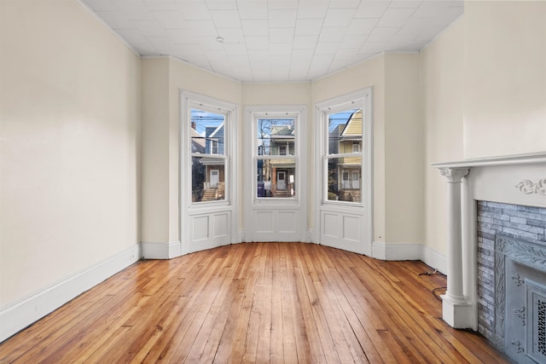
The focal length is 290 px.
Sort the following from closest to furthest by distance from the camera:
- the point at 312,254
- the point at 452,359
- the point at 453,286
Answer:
the point at 452,359
the point at 453,286
the point at 312,254

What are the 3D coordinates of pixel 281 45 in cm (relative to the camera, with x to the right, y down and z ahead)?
(12, -178, 373)

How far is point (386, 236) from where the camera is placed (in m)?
3.97

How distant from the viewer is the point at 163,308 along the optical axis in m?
2.53

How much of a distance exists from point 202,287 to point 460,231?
246cm

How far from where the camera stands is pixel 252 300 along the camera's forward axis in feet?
8.81

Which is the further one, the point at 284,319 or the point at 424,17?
the point at 424,17

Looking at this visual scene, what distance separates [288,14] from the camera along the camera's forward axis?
9.99 ft

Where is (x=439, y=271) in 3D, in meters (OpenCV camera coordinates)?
(2.00, 1.07, 3.43)

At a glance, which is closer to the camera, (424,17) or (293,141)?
(424,17)

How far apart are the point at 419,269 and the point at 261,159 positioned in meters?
2.99

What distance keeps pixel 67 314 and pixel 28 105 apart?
5.72ft

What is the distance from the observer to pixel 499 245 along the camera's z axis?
197 centimetres

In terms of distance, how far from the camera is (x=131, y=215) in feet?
12.6

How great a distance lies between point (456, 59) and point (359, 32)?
1114 millimetres

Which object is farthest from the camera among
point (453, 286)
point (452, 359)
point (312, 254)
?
point (312, 254)

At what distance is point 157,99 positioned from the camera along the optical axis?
410 cm

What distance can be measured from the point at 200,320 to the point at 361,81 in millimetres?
3788

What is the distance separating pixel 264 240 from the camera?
16.8 feet

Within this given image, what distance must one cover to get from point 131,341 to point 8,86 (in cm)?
203

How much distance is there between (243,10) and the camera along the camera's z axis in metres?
2.97

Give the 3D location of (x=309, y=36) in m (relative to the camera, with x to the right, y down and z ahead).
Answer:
(0.44, -1.78, 3.49)

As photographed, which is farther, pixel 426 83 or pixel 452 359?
pixel 426 83
